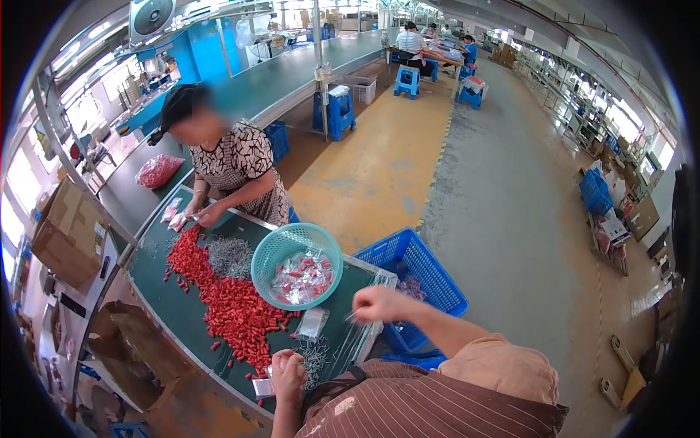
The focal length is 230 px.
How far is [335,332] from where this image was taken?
61.1 centimetres

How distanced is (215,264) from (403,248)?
1.129 metres

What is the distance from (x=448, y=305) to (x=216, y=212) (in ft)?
4.334

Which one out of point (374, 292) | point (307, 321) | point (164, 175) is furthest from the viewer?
point (164, 175)

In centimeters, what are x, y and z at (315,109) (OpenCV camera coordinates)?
(-33.6, -118.3, 213.3)

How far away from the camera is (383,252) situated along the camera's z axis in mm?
1426

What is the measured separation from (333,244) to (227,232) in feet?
1.527

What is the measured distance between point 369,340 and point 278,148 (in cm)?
197.0

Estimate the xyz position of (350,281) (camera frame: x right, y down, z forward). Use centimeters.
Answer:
(0.7, 18.9, 71.0)

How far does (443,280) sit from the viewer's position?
118.4 cm

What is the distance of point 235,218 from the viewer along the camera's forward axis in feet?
2.748

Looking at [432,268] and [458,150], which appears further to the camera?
[458,150]

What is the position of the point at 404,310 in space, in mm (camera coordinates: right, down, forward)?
(104, 162, 387)

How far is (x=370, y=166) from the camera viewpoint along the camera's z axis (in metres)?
2.104

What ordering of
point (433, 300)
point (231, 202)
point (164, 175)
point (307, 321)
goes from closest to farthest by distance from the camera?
point (307, 321) → point (231, 202) → point (164, 175) → point (433, 300)

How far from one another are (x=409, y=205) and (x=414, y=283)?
69.2 centimetres

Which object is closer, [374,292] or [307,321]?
[374,292]

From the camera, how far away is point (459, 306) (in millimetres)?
1102

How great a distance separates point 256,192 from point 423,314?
2.482ft

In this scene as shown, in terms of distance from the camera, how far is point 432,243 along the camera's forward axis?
1.670m

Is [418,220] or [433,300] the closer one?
[433,300]

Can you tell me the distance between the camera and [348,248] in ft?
5.525

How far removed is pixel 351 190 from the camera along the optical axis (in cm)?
195.5
